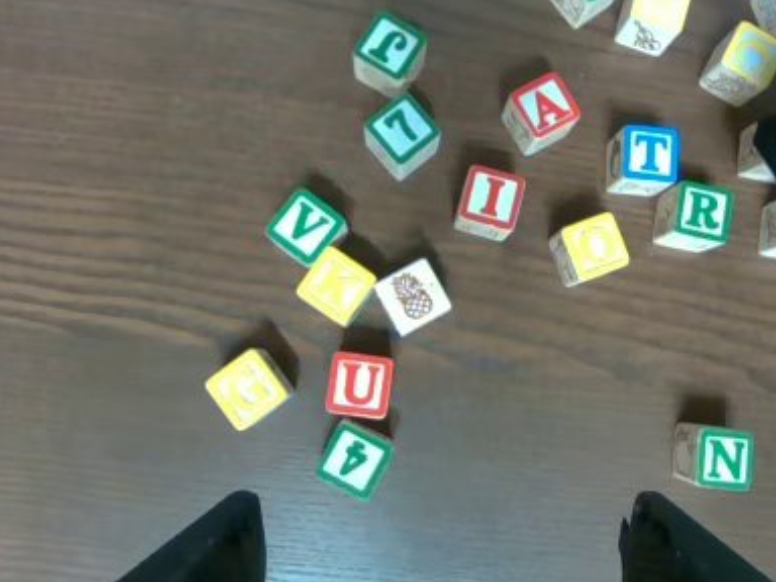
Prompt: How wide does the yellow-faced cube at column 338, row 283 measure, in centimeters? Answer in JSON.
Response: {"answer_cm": 3.2}

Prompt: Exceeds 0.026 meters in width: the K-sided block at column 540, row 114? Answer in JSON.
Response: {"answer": true}

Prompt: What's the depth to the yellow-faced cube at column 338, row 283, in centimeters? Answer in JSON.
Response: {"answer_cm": 33.2}

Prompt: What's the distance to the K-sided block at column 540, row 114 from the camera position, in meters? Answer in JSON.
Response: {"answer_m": 0.350}

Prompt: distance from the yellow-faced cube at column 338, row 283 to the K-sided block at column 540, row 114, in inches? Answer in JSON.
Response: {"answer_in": 5.5}

